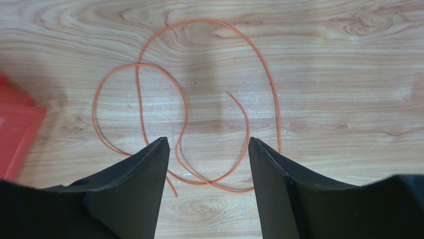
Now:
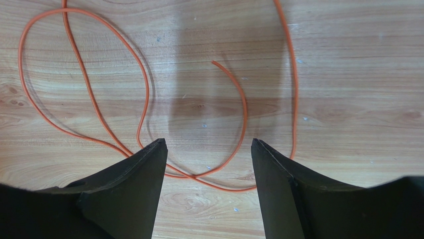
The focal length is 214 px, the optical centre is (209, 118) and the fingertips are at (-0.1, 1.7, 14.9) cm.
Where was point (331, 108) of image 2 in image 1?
[299, 123]
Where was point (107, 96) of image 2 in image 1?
[153, 121]
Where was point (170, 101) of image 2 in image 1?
[198, 123]
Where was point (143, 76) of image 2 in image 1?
[183, 106]
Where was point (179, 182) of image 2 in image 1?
[198, 189]
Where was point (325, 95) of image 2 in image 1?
[294, 115]
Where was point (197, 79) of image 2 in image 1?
[217, 107]
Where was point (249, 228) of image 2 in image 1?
[251, 230]
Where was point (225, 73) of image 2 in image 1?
[235, 102]
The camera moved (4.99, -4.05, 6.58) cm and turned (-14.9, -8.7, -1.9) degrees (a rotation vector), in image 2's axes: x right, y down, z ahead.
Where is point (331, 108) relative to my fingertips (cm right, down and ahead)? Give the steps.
Same point in image 1: (299, 123)
Lens distortion: small
With the camera's turn undone = (299, 123) rotated by (14.9, 8.7, 1.9) degrees = (344, 68)
Parallax in y = 68 - 108 = -40 px
Pixels from centre = 68 - 118 = -50 px
Depth = (focal length * move down - pixels from centre * move ahead) / parallax = (214 * (-4.05) - (-50) * 6.58) / (-40) = (-866.7 - (-329)) / (-40) = -537.7 / (-40) = 13.4 cm
Right of the camera = (x - centre x) * depth / focal length = (331 - 209) * 13.4 / 214 = 7.6 cm
Down from the camera = (y - centre y) * depth / focal length = (108 - 118) * 13.4 / 214 = -0.6 cm
From the fingertips = (right, down, depth) - fingertips = (7.6, -0.6, 13.4) - (-0.1, 1.7, 14.9) = (7.7, -2.3, -1.5) cm
Between the fingers? no
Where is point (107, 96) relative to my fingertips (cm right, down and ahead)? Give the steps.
Same point in image 1: (153, 121)
Lens distortion: small
With the camera's turn undone = (153, 121) rotated by (14.9, 8.7, 1.9) degrees = (186, 64)
Parallax in x = 186 - 107 = 79 px
Pixels from centre = 186 - 209 = -23 px
Depth = (focal length * move right - pixels from centre * move ahead) / parallax = (214 * 4.99 - (-23) * 6.58) / 79 = (1067.86 - (-151.34)) / 79 = 1219.2 / 79 = 15.4 cm
Right of the camera = (x - centre x) * depth / focal length = (107 - 209) * 15.4 / 214 = -7.3 cm
Down from the camera = (y - centre y) * depth / focal length = (96 - 118) * 15.4 / 214 = -1.6 cm
From the fingertips = (right, down, depth) - fingertips = (-7.3, -1.6, 15.4) - (-0.1, 1.7, 14.9) = (-7.2, -3.3, 0.5) cm
Between the fingers? no
